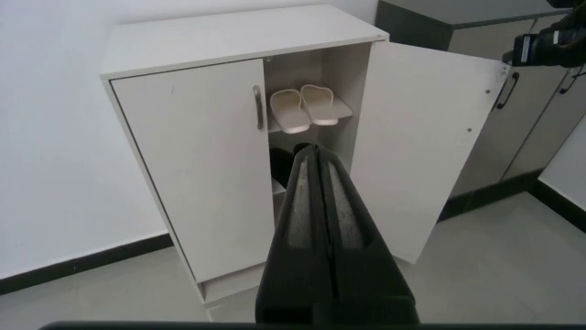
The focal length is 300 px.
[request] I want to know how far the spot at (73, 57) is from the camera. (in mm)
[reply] 583 mm
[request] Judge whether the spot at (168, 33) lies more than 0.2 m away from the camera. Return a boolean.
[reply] True
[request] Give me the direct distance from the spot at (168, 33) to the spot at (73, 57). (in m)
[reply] 0.216 m
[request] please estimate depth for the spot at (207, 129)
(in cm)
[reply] 50.0 cm
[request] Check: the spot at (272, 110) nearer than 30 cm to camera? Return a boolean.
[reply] False
